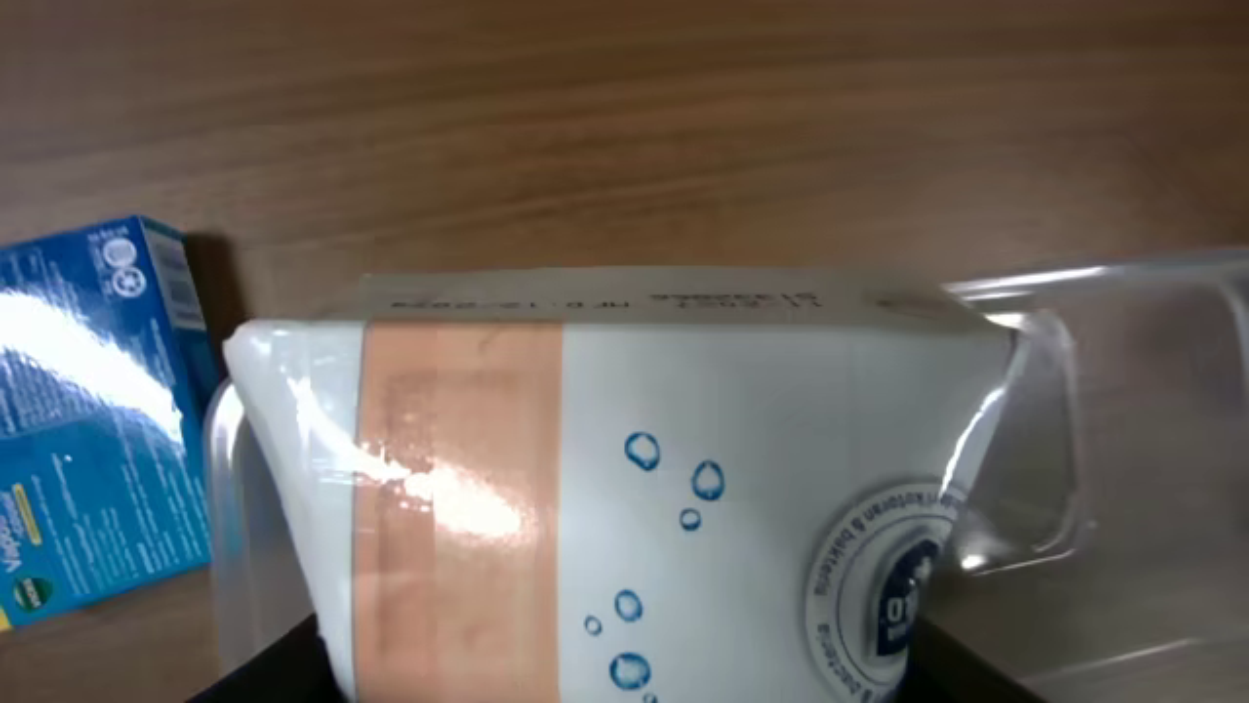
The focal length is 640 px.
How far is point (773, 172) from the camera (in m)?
0.259
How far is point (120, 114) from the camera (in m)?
0.225
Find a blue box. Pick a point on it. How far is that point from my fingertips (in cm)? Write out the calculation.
Where the fingertips would meet: pixel (621, 577), depth ≈ 9.5 cm
Blue box: pixel (106, 352), depth ≈ 19.2 cm
Ahead = object depth - fingertip depth = 19.2 - 9.5 = 9.7 cm
Right of the fingertips ≈ -15.9 cm
Down from the fingertips ≈ -3.4 cm
Total distance = √(ahead² + right² + down²) = √(9.7² + (-15.9)² + (-3.4)²) = 18.9 cm
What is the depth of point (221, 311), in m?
0.227
